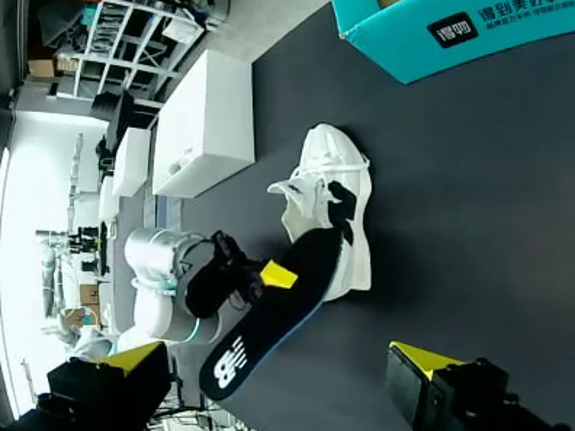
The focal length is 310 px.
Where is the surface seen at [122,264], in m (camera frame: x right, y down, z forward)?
(-1.179, 0.339, 1.936)

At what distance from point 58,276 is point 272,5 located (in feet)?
9.481

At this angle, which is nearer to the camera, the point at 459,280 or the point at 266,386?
the point at 459,280

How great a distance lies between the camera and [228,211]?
31.53 inches

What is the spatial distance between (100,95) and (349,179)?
483.0 centimetres

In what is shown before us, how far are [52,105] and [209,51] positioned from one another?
4.931m

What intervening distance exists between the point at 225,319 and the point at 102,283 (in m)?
4.010

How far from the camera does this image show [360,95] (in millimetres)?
493

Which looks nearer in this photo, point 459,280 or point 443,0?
point 443,0

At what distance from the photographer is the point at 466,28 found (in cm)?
27.7

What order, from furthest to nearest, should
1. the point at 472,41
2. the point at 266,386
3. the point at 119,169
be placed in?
the point at 119,169, the point at 266,386, the point at 472,41

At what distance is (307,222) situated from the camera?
44.5cm

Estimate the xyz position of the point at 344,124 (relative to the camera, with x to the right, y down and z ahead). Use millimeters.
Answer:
(102, -163, 518)

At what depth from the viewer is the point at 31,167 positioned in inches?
134.50

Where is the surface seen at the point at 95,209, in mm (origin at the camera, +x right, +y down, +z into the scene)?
(-2678, -123, 3655)

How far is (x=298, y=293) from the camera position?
340 mm

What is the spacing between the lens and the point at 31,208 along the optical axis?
337.5cm

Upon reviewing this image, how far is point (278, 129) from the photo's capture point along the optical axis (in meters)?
0.663

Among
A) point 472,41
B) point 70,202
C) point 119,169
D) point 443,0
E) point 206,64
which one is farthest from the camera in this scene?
point 70,202

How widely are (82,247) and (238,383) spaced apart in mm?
1784

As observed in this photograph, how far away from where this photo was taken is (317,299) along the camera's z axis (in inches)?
12.66

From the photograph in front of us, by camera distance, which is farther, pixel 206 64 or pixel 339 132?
pixel 206 64

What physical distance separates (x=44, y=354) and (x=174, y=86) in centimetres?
440.4
